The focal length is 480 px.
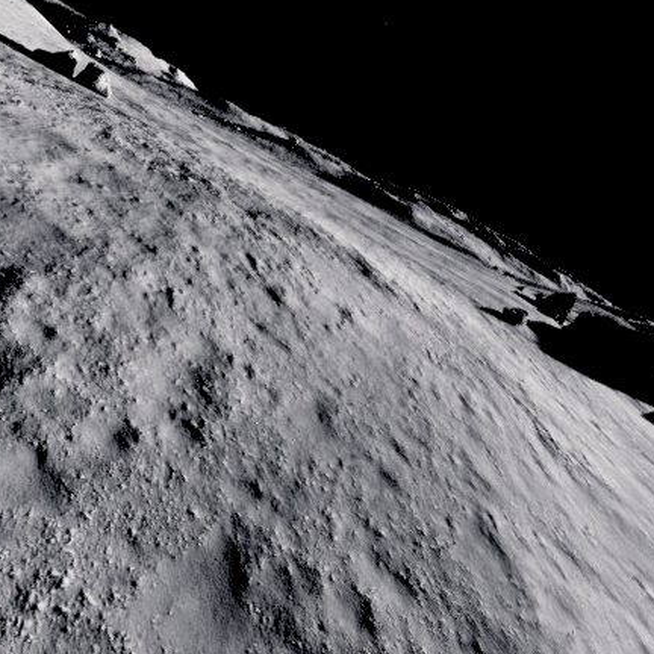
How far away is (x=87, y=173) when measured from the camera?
14.9 meters

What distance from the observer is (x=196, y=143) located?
48.4 m

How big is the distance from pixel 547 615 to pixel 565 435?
41.8 feet

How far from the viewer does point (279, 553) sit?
24.1ft

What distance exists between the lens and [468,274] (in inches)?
2722

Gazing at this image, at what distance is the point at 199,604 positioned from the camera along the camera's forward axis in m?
6.28

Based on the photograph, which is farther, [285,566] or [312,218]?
[312,218]

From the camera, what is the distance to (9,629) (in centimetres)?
526

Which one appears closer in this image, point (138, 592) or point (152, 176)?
point (138, 592)

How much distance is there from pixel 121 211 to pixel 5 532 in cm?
981

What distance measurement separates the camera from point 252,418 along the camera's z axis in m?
9.32

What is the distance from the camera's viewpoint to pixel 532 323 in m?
50.3

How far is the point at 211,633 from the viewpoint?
610cm

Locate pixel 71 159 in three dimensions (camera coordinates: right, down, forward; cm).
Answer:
(-785, -527, 1531)

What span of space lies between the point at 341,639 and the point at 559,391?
2495cm

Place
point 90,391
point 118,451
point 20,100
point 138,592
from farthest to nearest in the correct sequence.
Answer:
point 20,100 > point 90,391 > point 118,451 > point 138,592

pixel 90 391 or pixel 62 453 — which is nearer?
pixel 62 453

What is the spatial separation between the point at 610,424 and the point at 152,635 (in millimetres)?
30130

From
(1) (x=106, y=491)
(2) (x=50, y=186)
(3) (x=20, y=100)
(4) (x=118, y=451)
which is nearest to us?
(1) (x=106, y=491)

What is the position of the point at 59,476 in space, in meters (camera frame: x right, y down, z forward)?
(-3.27, 1.79, 6.62)

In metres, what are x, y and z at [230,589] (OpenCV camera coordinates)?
(-1.15, 3.21, 6.61)

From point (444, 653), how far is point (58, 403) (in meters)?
6.53

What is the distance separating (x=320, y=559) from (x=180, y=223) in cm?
1122
